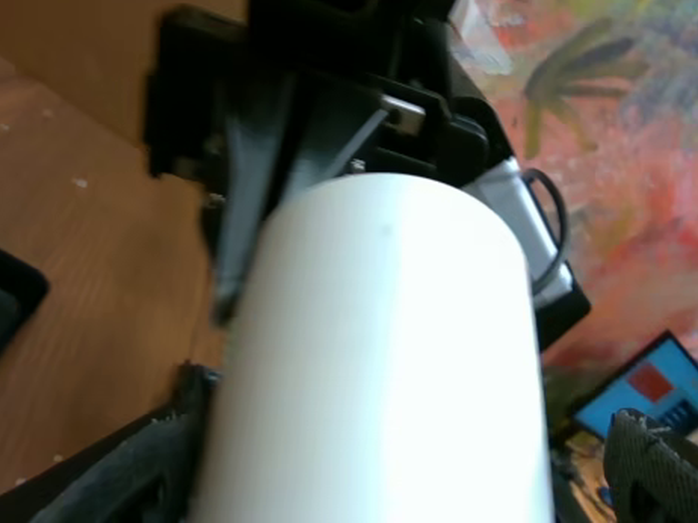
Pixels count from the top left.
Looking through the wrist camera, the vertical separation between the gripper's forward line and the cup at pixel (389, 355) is 0.023 meters up.
